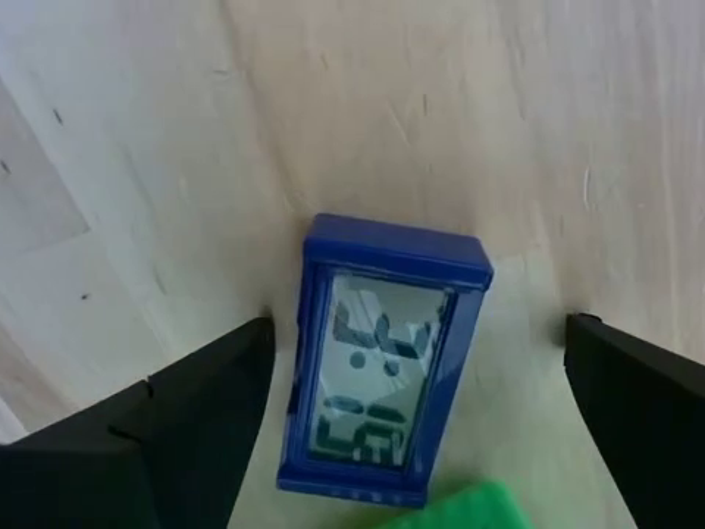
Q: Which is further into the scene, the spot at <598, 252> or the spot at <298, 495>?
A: spot at <298, 495>
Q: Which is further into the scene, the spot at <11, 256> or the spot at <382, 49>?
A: spot at <11, 256>
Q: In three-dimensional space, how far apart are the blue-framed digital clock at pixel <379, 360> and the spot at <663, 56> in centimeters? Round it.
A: 8
